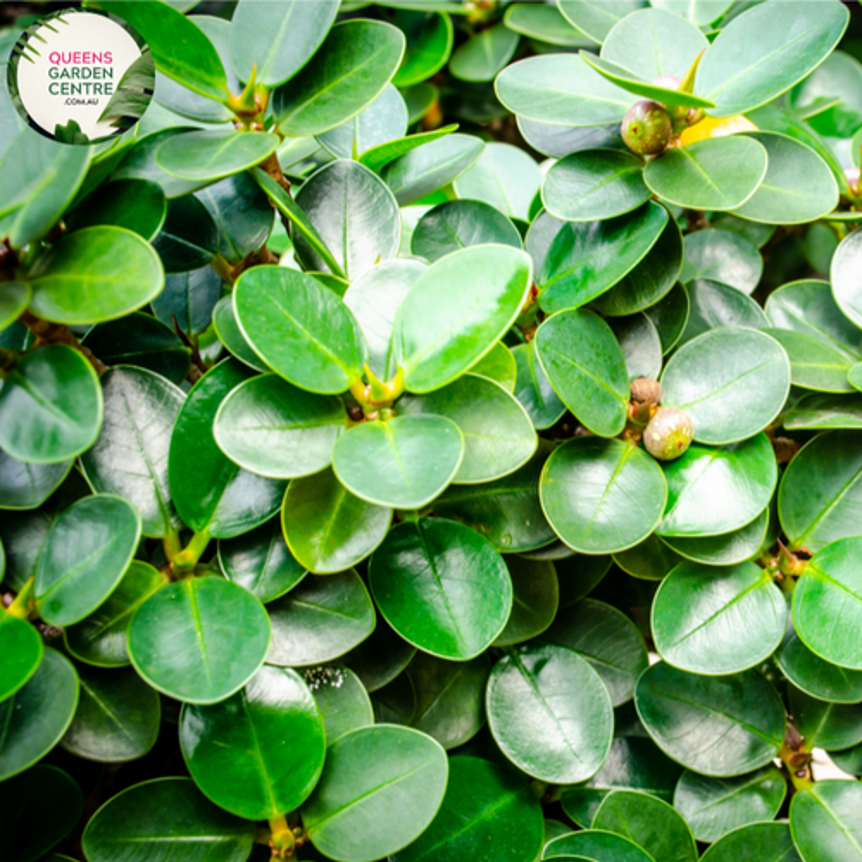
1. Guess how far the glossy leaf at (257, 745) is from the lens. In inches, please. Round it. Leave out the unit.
14
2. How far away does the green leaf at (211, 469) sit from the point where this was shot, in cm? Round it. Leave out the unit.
37
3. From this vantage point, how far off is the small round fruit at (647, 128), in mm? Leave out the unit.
406
